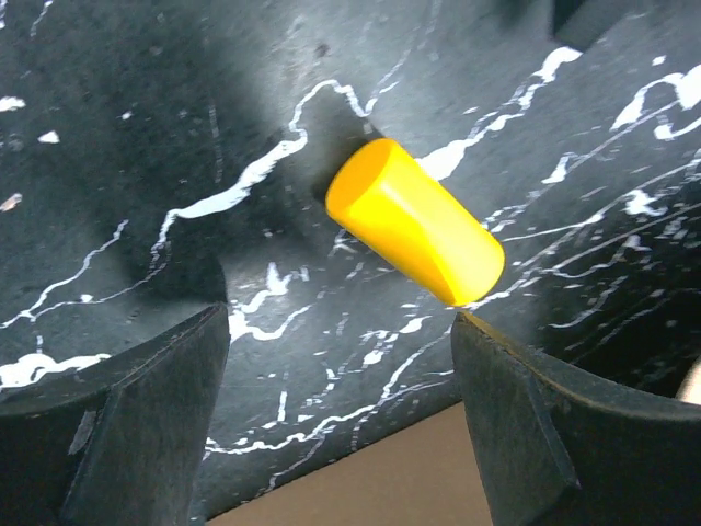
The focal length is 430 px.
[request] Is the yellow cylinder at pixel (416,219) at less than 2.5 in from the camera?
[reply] no
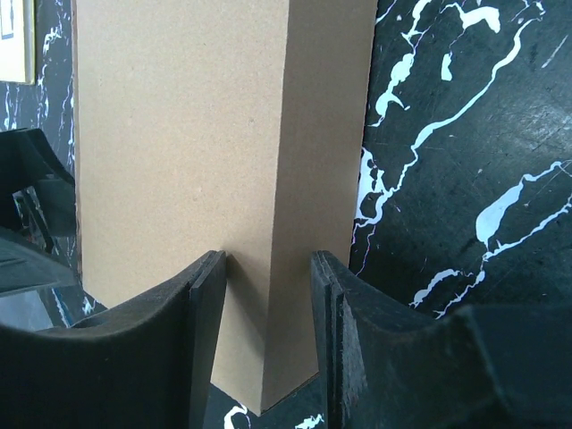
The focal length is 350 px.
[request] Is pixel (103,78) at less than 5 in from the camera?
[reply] no
